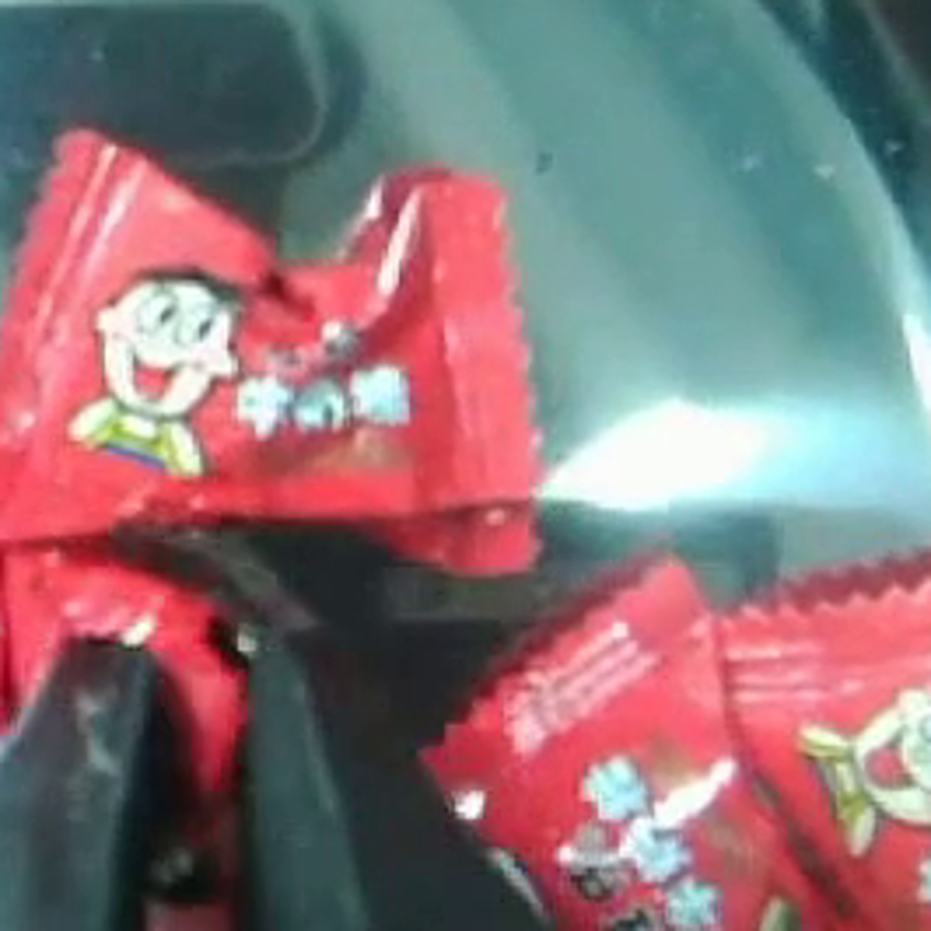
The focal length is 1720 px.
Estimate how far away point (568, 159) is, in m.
0.13
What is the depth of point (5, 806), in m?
0.09
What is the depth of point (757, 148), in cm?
13.4
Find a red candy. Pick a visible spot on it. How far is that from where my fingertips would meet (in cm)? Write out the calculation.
Where the fingertips would meet: at (207, 755), depth ≈ 12.0 cm
Red candy: at (176, 372), depth ≈ 11.3 cm
Ahead = object depth - fingertip depth = 11.3 - 12.0 = -0.7 cm
Right of the fingertips ≈ -0.2 cm
Down from the fingertips ≈ -2.7 cm
Straight-line distance = √(ahead² + right² + down²) = √((-0.7)² + (-0.2)² + (-2.7)²) = 2.8 cm
